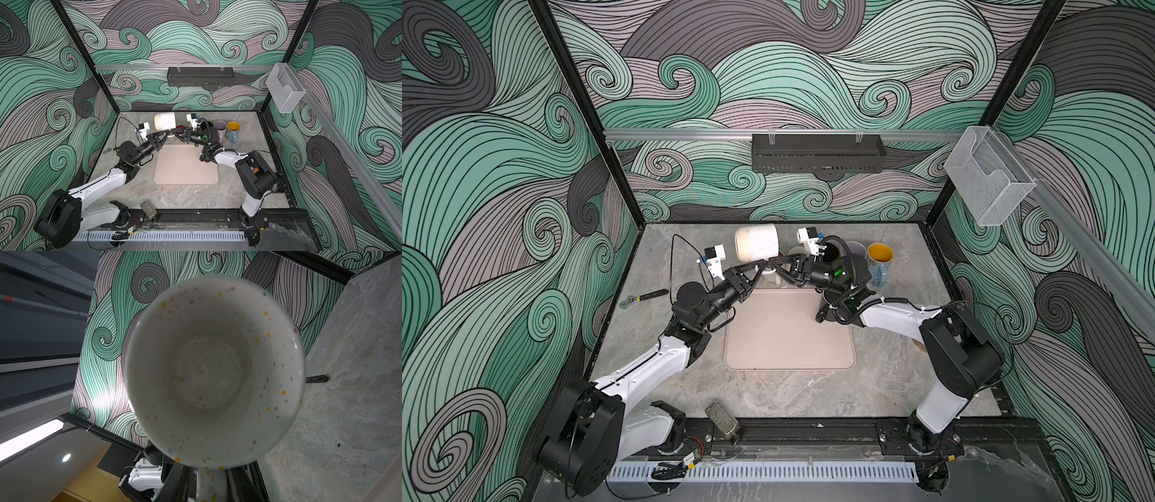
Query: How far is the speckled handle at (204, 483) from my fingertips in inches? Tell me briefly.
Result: 0.7 inches, roughly.
